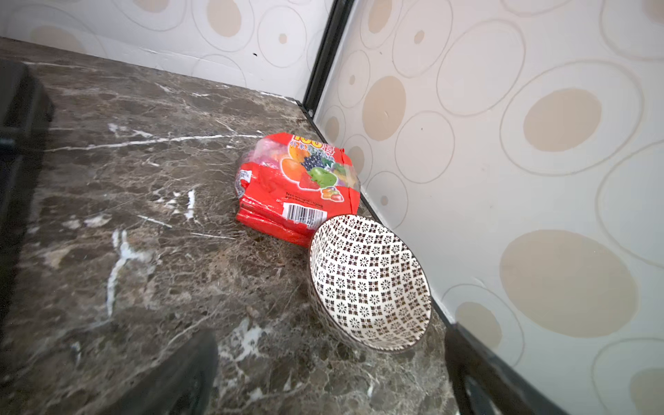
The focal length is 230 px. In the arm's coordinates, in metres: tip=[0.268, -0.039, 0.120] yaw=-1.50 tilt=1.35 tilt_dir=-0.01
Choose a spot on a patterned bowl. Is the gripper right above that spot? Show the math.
Patterned bowl: pixel (370, 283)
Going straight down, the gripper lands at: (275, 405)
Offset right in the image ~ 0.079 m
Offset up in the image ~ 0.099 m
Image right, in the arm's axes = (cos(yaw), sin(yaw)) = (cos(-1.50), sin(-1.50)) = (0.071, -0.997)
Image up, in the arm's axes = (-sin(yaw), cos(yaw)) = (0.997, 0.071)
Move = offset right * image right + offset up * image up = 0.079 * (0.071, -0.997) + 0.099 * (0.997, 0.071) = (0.104, -0.072) m
Goal = tip + move = (0.268, -0.039) + (0.104, -0.072) = (0.372, -0.111) m
Distance to move = sqrt(0.104**2 + (-0.072)**2) = 0.126 m
Lined up (within 0.02 m)? 0.126 >= 0.02, so no
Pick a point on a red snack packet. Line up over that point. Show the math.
Red snack packet: pixel (298, 186)
Going straight down, the gripper lands at: (275, 405)
Offset right in the image ~ -0.017 m, ignoring height (the point only appears right of the landing spot because of the viewpoint)
Offset up in the image ~ 0.172 m
Image right, in the arm's axes = (cos(yaw), sin(yaw)) = (cos(-1.50), sin(-1.50)) = (0.071, -0.997)
Image up, in the arm's axes = (-sin(yaw), cos(yaw)) = (0.997, 0.071)
Move = offset right * image right + offset up * image up = -0.017 * (0.071, -0.997) + 0.172 * (0.997, 0.071) = (0.170, 0.029) m
Goal = tip + move = (0.268, -0.039) + (0.170, 0.029) = (0.438, -0.010) m
Distance to move = sqrt(0.170**2 + 0.029**2) = 0.172 m
Already lined up (within 0.02 m)? 0.172 >= 0.02, so no
